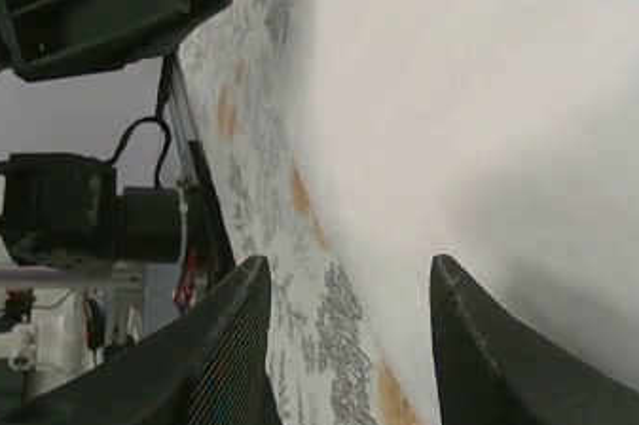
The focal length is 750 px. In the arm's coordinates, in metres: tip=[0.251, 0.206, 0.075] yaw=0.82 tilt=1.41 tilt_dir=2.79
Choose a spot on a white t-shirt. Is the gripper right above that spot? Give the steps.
White t-shirt: pixel (626, 52)
Where the gripper would land: (498, 278)
Error right in the image: about 0.044 m
Error up in the image: about 0.035 m
Image right, in the arm's axes = (cos(yaw), sin(yaw)) = (cos(0.82), sin(0.82)) = (0.682, 0.731)
Image up, in the arm's axes = (-sin(yaw), cos(yaw)) = (-0.731, 0.682)
Move = error right * image right + error up * image up = 0.044 * (0.682, 0.731) + 0.035 * (-0.731, 0.682) = (0.004, 0.056) m
Target = tip + move = (0.251, 0.206) + (0.004, 0.056) = (0.255, 0.262) m
Distance to move = sqrt(0.004^2 + 0.056^2) = 0.056 m
Lined up (within 0.02 m)? 0.056 >= 0.02, so no
